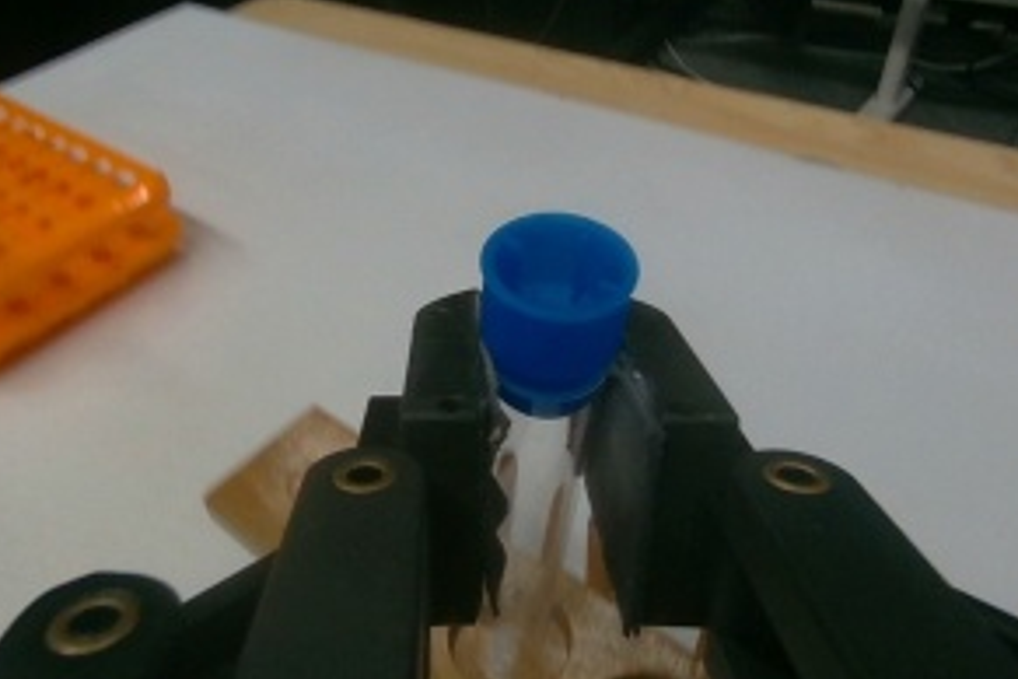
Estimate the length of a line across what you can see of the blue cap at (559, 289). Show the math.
Physical size ≈ 2.2 cm
Opposite edges: (559, 215), (559, 414)
Size in pixels = 414 - 215 = 199 px
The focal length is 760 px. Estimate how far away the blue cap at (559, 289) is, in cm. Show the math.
Depth = focal length * physical size / size in pixels = 760 * 2.2 / 199 = 8.4 cm
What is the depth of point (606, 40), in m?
1.697
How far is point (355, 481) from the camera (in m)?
0.072
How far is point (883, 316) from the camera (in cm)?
31.1
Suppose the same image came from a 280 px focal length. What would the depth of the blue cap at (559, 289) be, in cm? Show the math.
Depth = focal length * physical size / size in pixels = 280 * 2.2 / 199 = 3.1 cm
